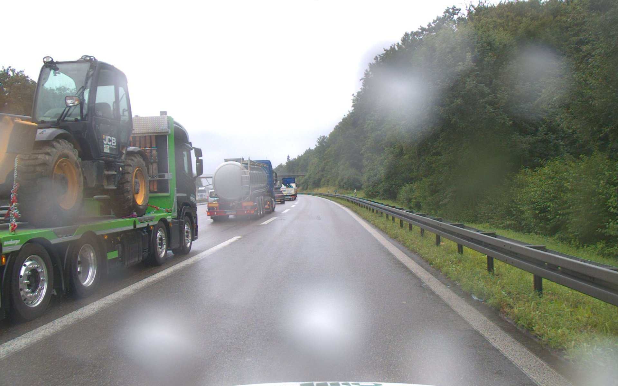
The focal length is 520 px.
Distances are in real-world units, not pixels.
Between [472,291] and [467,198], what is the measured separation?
24466mm

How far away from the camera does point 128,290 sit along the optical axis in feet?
26.1

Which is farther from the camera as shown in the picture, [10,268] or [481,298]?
[481,298]

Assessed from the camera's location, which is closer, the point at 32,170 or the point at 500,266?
the point at 32,170

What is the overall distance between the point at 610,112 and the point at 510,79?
13.9 m

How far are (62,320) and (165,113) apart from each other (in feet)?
21.4

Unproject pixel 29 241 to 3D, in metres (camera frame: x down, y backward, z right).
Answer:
(0.60, -6.31, -3.45)

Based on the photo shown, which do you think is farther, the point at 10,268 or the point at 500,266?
the point at 500,266

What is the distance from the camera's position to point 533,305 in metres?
5.96

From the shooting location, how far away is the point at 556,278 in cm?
590

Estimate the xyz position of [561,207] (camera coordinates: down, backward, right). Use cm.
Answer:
(55, -1673, 797)

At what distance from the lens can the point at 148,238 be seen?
10.1 meters

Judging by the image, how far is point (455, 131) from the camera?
30.8 m

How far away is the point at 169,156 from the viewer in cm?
1169

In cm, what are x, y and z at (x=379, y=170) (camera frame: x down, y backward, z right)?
(-231, -6311, 801)

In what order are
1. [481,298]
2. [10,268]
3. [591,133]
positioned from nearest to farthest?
1. [10,268]
2. [481,298]
3. [591,133]

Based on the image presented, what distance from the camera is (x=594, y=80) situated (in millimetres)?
13596

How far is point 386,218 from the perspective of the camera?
71.7ft

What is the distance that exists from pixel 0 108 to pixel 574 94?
46.8 feet

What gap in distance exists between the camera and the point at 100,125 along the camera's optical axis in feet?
28.6

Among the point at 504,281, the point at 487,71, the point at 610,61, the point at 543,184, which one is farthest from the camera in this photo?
the point at 487,71

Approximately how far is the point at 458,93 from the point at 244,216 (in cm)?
1424

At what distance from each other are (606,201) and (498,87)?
13737 mm
